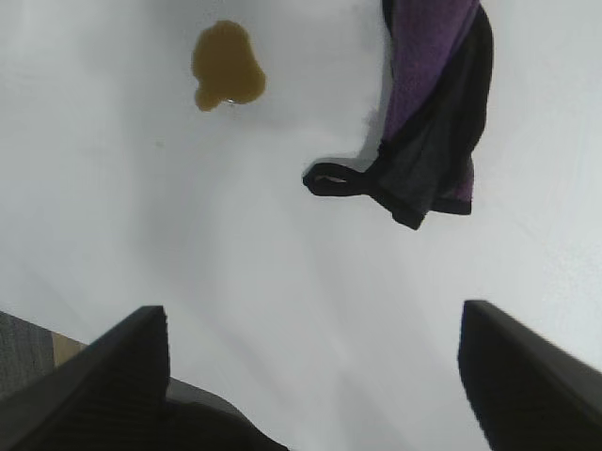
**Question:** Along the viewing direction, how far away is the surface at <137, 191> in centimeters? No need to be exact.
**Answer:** approximately 32 cm

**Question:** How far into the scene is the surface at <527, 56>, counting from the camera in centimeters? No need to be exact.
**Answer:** approximately 24 cm

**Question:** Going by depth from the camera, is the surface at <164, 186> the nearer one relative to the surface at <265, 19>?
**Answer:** no

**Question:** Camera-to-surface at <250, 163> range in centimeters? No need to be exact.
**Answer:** approximately 29 cm

